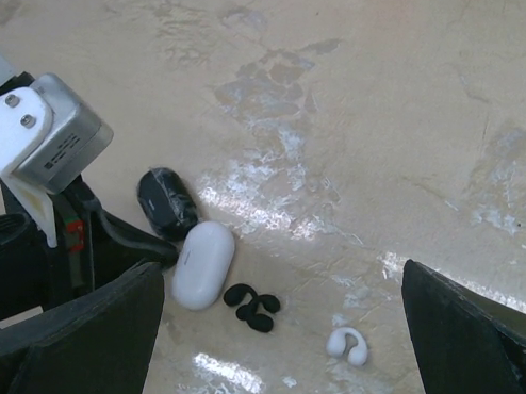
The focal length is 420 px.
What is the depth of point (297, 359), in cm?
29.1
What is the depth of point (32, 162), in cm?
17.8
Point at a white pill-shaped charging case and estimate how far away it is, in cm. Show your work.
Location: (204, 261)
Edge pixels: (188, 309), (217, 223)
Size in the image = √((217 - 188)² + (309 - 223)²) = 91 px
Actual size ≈ 6.6 cm
Distance = focal length · actual size / size in the image = 420 · 6.6 / 91 = 30.5 cm
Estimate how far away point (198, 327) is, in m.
0.317
